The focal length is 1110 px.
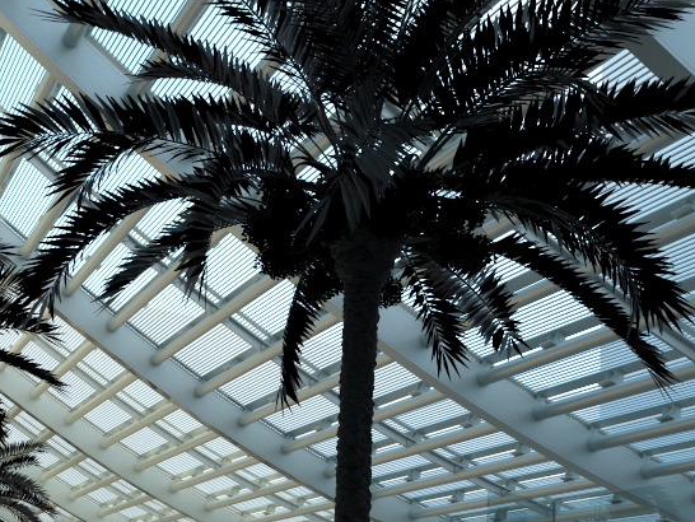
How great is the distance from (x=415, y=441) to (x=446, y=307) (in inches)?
332

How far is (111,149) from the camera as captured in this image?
324 inches

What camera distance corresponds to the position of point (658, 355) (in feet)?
28.3

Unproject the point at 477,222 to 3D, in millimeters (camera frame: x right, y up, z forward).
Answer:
(848, 239, 7547)

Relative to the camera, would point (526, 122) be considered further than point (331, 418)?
No

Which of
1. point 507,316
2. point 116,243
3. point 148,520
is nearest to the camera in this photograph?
point 507,316

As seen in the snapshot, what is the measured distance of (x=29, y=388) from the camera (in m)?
24.0

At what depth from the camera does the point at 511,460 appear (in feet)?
54.9

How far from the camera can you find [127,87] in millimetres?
13582

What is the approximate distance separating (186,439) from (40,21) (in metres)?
11.0

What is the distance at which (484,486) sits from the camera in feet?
59.4

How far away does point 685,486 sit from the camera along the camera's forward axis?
6281 millimetres

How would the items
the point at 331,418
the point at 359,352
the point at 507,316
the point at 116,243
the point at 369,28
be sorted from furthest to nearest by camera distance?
the point at 331,418, the point at 116,243, the point at 507,316, the point at 359,352, the point at 369,28

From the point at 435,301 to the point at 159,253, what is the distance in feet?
7.83

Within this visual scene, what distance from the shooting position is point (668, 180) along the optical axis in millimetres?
7472

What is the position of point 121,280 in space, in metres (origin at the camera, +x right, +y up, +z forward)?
(-1.85, -0.16, 9.05)

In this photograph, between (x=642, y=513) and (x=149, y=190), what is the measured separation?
396 cm

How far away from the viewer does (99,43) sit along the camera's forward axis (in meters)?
13.7

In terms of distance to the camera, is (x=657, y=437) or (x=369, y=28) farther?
(x=657, y=437)

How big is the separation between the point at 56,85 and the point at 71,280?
4346 mm

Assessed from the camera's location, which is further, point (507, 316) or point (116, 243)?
point (116, 243)

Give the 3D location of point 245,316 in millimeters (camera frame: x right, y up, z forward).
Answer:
(-1560, -842, 16938)
